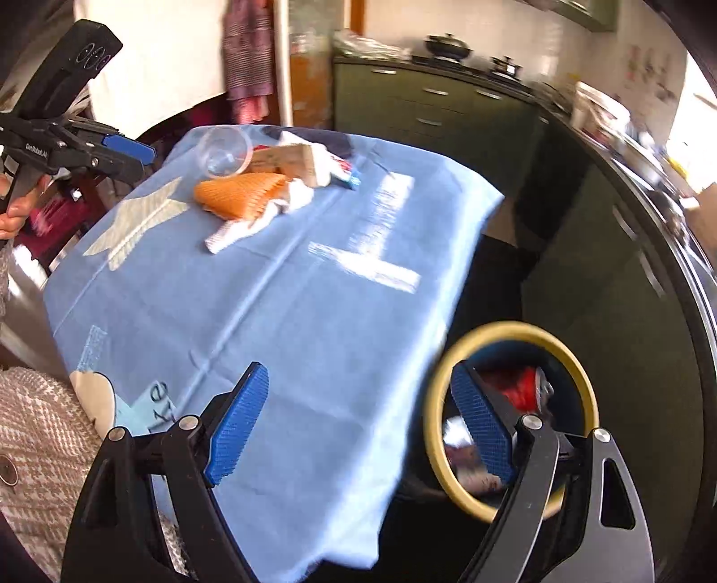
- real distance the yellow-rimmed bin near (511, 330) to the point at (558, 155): 42.6 inches
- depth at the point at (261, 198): 11.7 inches
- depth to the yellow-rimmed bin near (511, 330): 11.5 inches
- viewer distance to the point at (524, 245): 45.9 inches
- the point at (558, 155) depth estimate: 32.8 inches
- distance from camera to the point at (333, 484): 6.3 inches
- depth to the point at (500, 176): 60.5 inches
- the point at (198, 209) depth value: 13.4 inches
